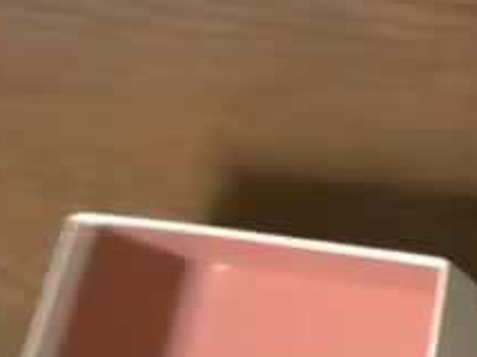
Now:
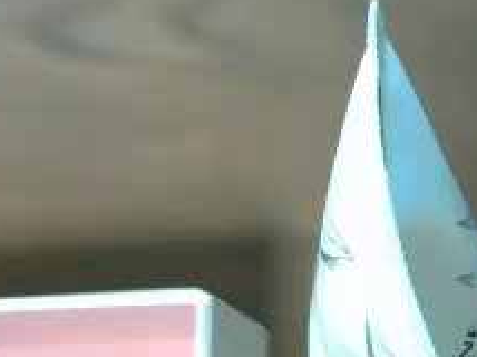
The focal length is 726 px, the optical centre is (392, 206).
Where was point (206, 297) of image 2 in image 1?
[447, 266]
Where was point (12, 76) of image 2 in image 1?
[280, 2]
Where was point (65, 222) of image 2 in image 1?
[314, 154]
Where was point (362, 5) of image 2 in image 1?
out of view
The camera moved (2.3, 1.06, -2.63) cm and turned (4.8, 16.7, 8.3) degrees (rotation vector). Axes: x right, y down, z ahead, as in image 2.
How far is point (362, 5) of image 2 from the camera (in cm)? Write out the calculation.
Match in image 1: out of view, so can't triangulate
Depth by eye ≈ 43.6 cm
